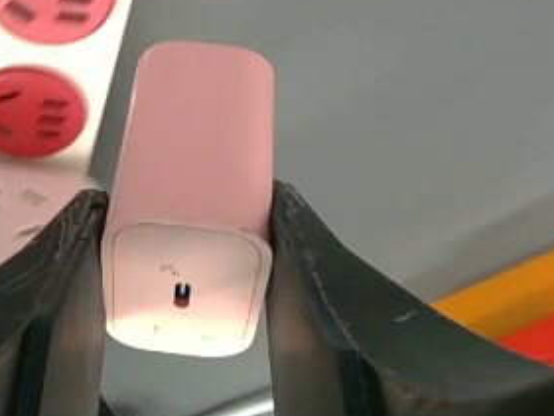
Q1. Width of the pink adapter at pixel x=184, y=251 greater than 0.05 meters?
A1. no

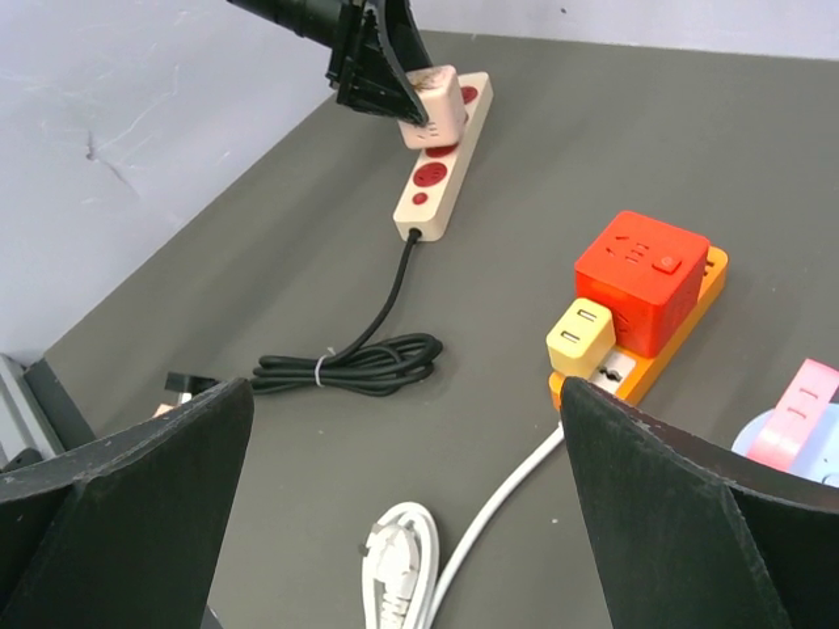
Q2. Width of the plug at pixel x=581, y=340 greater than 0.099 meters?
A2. no

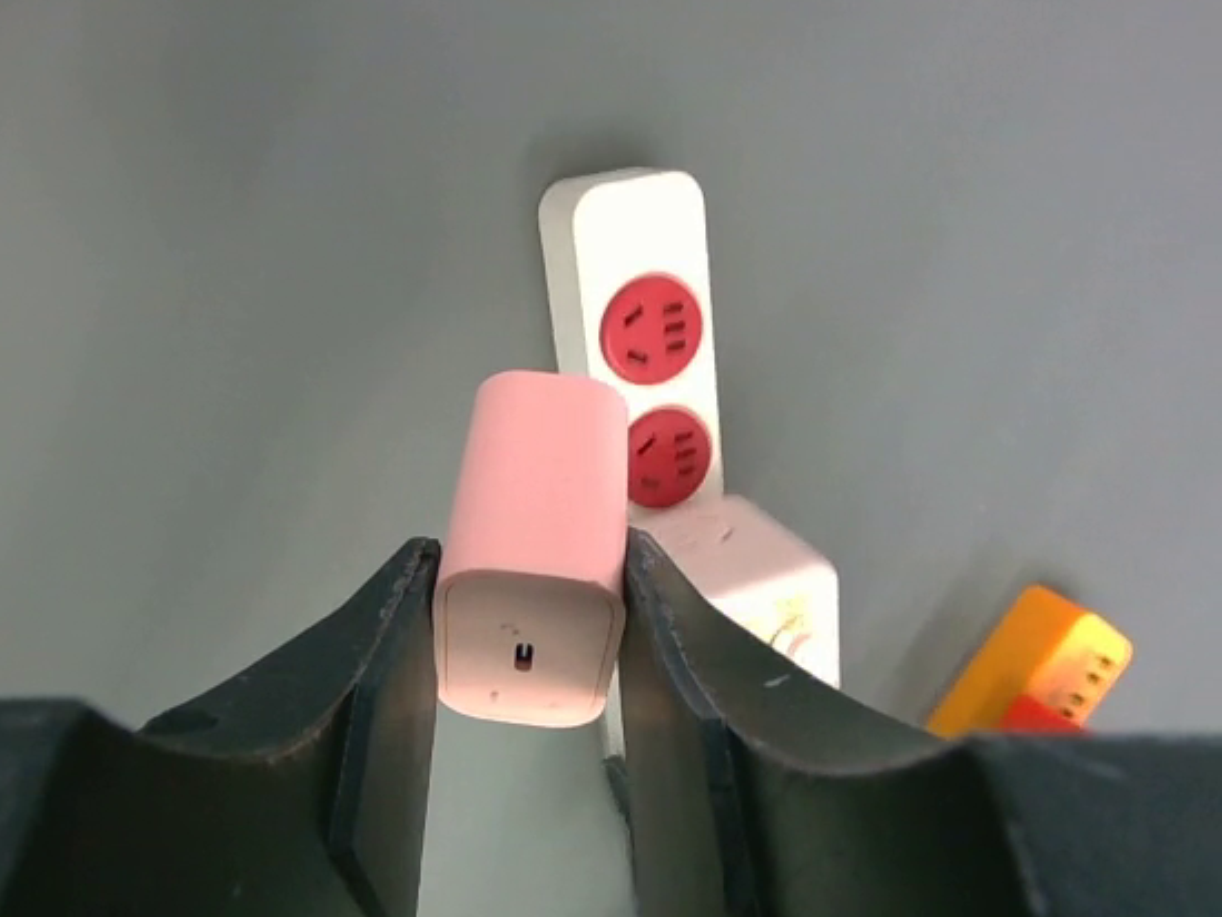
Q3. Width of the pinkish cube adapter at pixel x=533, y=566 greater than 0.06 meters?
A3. no

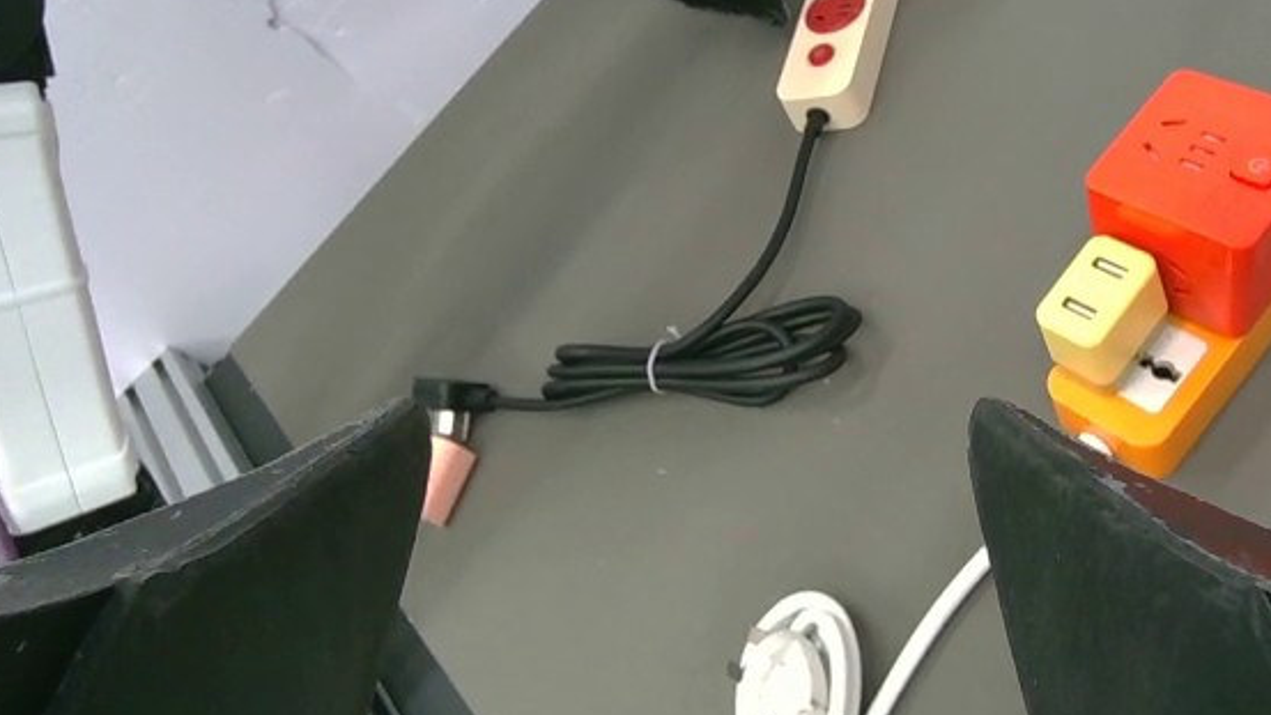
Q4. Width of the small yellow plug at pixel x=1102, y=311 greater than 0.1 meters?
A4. no

